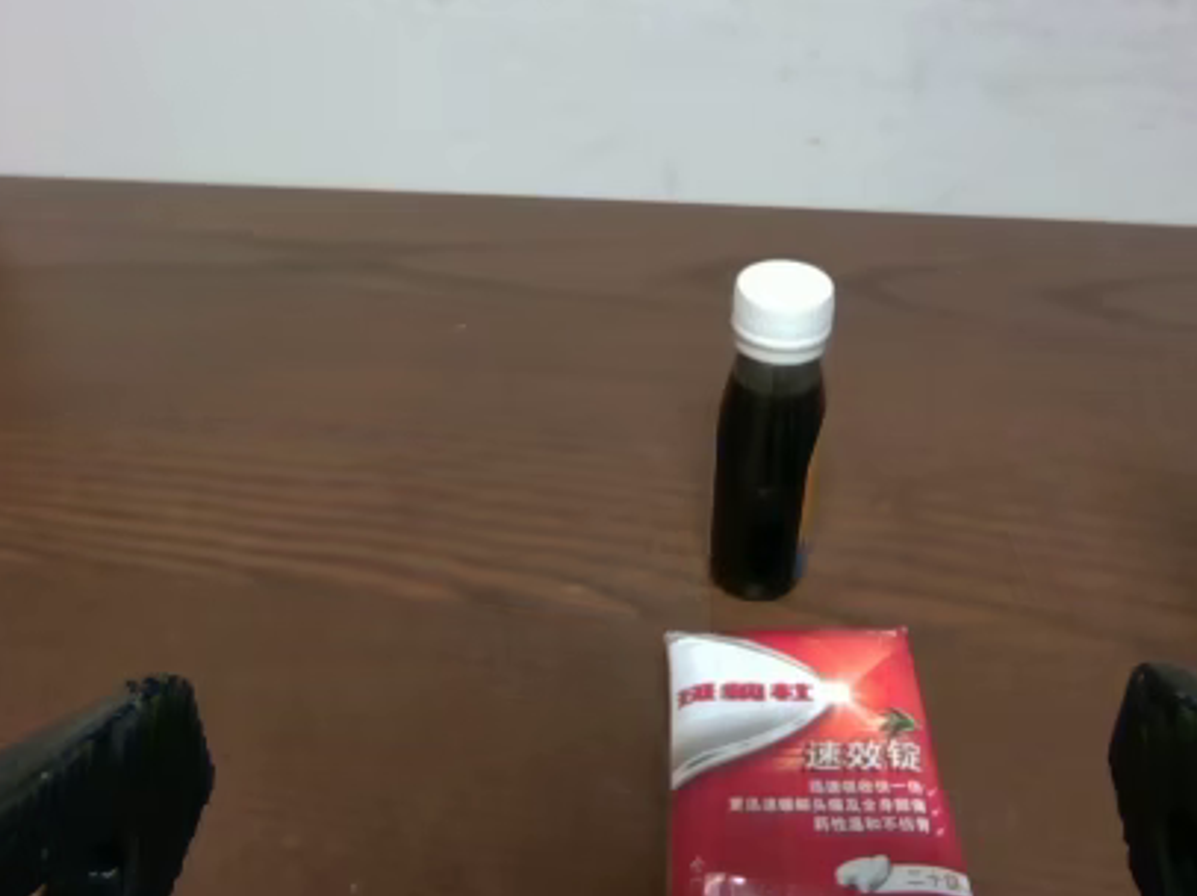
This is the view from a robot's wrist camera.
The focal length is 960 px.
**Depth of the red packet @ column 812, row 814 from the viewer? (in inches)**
That's 8.8 in.

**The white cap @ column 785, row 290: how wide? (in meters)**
0.029 m wide.

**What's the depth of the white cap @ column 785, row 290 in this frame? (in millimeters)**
Close to 280 mm.

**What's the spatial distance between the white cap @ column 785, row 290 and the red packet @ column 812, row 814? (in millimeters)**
About 140 mm, straight-line.

